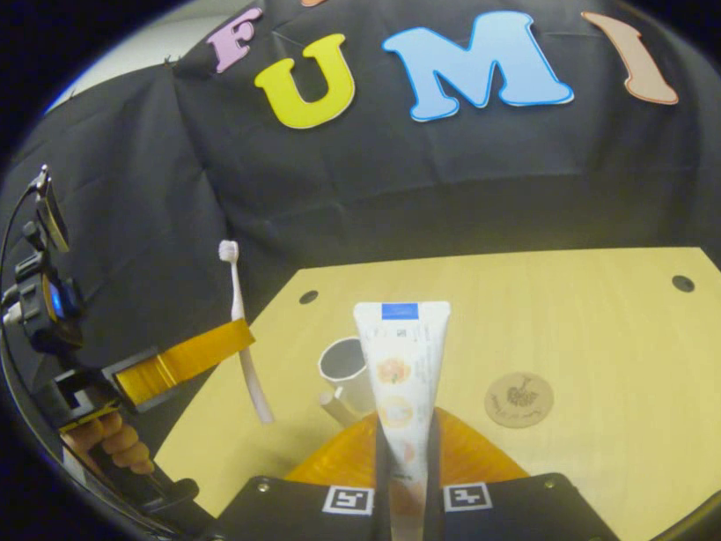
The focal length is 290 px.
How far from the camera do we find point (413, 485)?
10.6 centimetres

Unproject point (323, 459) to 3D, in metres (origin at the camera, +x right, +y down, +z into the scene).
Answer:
(-0.018, 0.082, 0.087)

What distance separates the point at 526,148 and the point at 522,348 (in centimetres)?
45.7

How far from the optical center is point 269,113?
74.1 cm

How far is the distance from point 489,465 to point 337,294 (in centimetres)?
63.9

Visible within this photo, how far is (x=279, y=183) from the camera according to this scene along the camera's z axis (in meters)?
0.87

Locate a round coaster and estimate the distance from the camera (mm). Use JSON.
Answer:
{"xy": [518, 398], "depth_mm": 280}

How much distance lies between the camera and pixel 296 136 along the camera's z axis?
2.488ft

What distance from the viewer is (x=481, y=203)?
23.88 inches

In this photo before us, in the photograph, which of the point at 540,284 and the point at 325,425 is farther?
the point at 540,284

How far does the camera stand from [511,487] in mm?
51

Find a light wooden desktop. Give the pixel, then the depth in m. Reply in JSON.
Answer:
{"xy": [588, 339], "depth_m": 0.306}

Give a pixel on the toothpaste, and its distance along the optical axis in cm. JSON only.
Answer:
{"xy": [401, 366], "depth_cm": 10.3}

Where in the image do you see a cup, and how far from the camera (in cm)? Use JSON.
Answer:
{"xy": [345, 359], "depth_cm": 35.4}

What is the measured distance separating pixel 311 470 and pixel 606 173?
2.232 ft

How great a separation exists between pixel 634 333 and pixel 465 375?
0.933 feet

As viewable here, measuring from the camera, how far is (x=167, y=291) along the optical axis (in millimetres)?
942

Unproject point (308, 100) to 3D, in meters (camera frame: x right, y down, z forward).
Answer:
(-0.173, -0.560, 0.676)

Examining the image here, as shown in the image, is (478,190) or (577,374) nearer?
(577,374)

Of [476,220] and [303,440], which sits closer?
[303,440]

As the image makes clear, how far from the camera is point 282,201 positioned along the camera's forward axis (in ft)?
2.96
